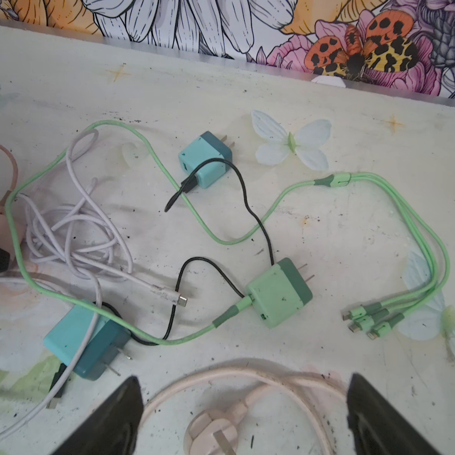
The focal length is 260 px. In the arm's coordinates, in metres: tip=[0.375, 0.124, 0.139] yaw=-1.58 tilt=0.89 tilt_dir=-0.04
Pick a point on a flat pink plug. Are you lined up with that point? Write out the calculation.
Flat pink plug: at (214, 436)
Where the gripper would land, going straight down: (235, 377)
Error right in the picture ≈ -0.015 m
Error up in the picture ≈ -0.033 m
Picture right, in the arm's axes = (cos(yaw), sin(yaw)) = (cos(-1.58), sin(-1.58)) = (-0.009, -1.000)
Picture up, in the arm's axes = (-sin(yaw), cos(yaw)) = (1.000, -0.009)
Move = error right * picture right + error up * picture up = -0.015 * (-0.009, -1.000) + (-0.033) * (1.000, -0.009) = (-0.033, 0.015) m
Goal = tip + move = (0.375, 0.124) + (-0.033, 0.015) = (0.342, 0.139) m
Distance to move = sqrt((-0.033)^2 + 0.015^2) = 0.036 m
Lined up (within 0.02 m)? 0.036 >= 0.02, so no
